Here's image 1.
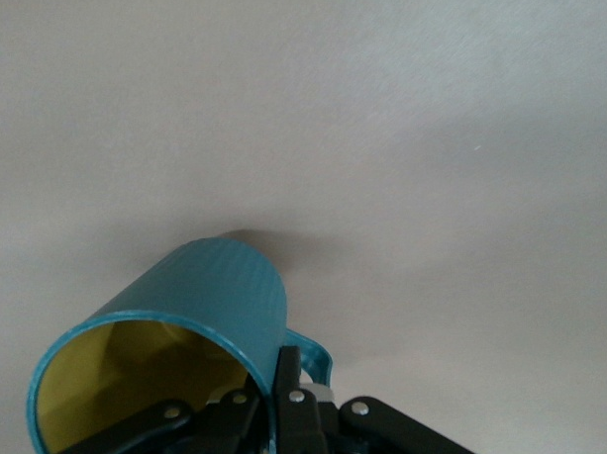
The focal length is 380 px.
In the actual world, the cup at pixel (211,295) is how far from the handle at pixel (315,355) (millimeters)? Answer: 86 mm
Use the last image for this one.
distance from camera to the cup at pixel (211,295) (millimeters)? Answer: 134 mm
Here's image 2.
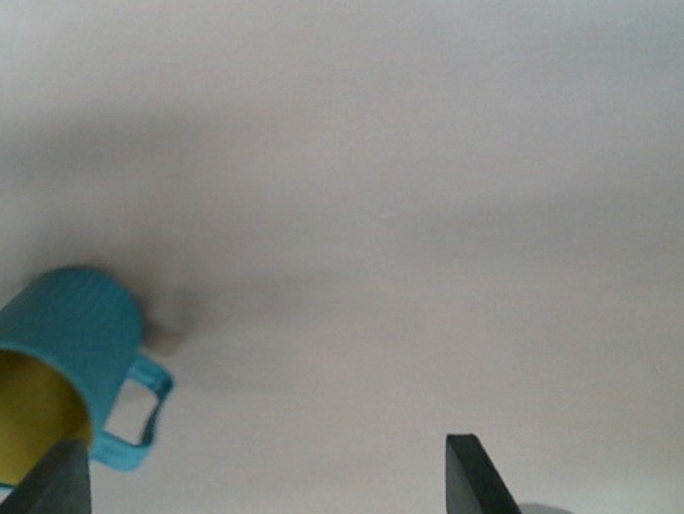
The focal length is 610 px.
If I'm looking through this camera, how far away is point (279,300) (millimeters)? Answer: 363 mm
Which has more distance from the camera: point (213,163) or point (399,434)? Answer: point (399,434)
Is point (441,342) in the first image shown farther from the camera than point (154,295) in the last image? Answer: no
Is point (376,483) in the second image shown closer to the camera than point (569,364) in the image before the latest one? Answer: no
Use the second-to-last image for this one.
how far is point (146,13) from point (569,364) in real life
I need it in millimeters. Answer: 332 mm
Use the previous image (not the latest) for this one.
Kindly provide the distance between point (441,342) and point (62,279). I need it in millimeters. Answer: 243 mm
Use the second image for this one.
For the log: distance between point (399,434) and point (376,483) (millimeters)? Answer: 41 mm
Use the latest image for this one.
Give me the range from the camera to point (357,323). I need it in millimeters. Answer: 370 mm
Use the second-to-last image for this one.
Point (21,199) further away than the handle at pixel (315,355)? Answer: yes
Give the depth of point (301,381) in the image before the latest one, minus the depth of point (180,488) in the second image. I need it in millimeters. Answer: -196 mm
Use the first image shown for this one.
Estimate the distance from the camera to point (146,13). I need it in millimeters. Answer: 207 mm
